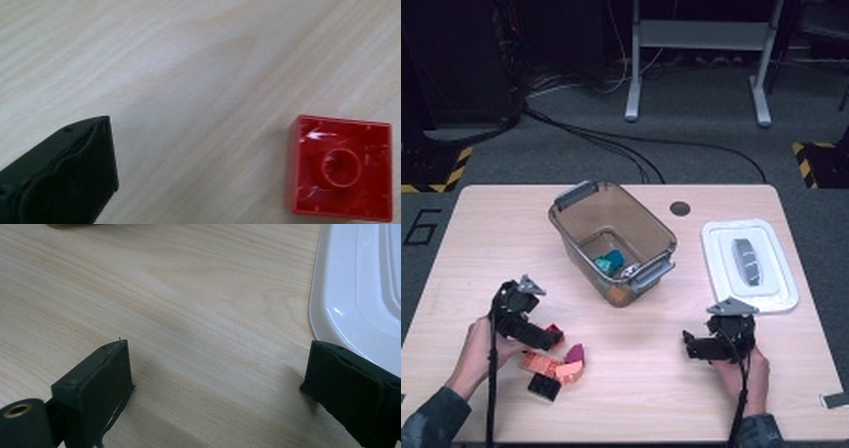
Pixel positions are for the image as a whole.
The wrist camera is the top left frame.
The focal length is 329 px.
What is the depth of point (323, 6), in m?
0.144
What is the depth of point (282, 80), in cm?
13.6
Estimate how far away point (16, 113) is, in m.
0.130
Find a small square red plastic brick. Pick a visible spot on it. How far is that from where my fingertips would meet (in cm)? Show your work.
Where the fingertips would meet: pixel (273, 133), depth ~ 11.4 cm
Small square red plastic brick: pixel (343, 169), depth ~ 11.1 cm
Forward = object depth - fingertip depth = 11.1 - 11.4 = -0.3 cm
Right of the fingertips ~ 2.4 cm
Down from the fingertips ~ 1.2 cm
Distance = sqrt(forward**2 + right**2 + down**2) = sqrt((-0.3)**2 + 2.4**2 + 1.2**2) = 2.7 cm
